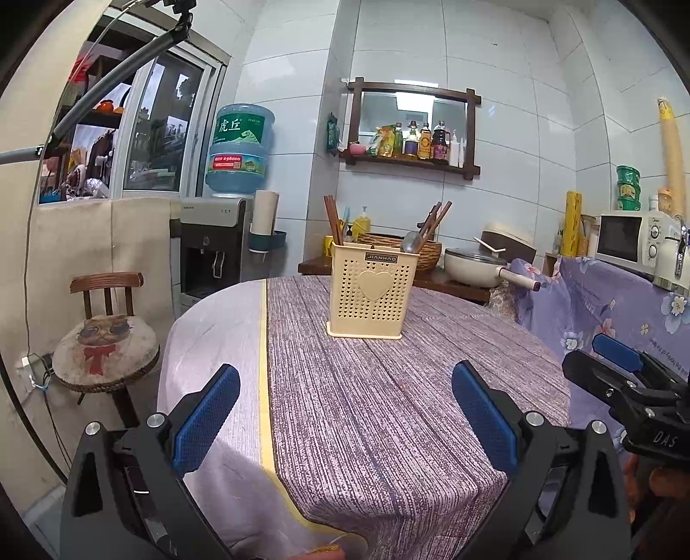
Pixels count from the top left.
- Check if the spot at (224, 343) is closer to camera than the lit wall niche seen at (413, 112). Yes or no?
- yes
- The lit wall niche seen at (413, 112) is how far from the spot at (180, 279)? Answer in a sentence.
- The distance of the spot at (180, 279) from the lit wall niche seen at (413, 112) is about 58.3 inches.
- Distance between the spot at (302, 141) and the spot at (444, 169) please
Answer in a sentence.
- The direct distance between the spot at (302, 141) and the spot at (444, 169) works out to 29.2 inches.
